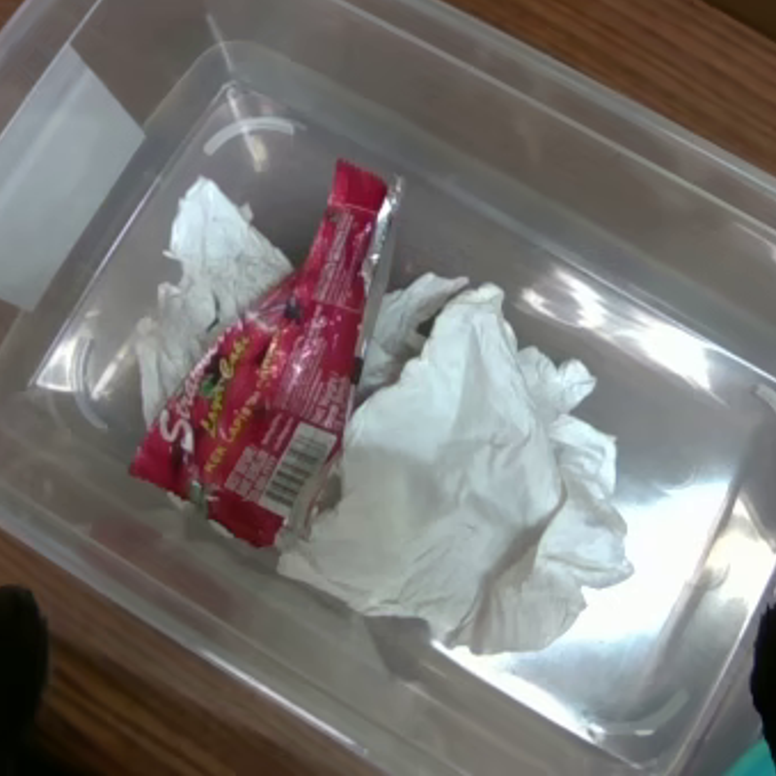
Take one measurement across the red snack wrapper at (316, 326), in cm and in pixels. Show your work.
Physical size ≈ 12.6 cm
Edges: (208, 510), (392, 199)
Size in the image = √((392 - 208)² + (510 - 199)²) = 361 px
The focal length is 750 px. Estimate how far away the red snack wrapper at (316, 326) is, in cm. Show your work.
Distance = focal length × physical size / size in the image = 750 × 12.6 / 361 = 26.2 cm
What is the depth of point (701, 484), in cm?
29.2
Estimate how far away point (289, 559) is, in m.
0.262
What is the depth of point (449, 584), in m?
0.270
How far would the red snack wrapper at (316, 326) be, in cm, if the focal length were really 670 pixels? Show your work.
Distance = focal length × physical size / size in the image = 670 × 12.6 / 361 = 23.4 cm
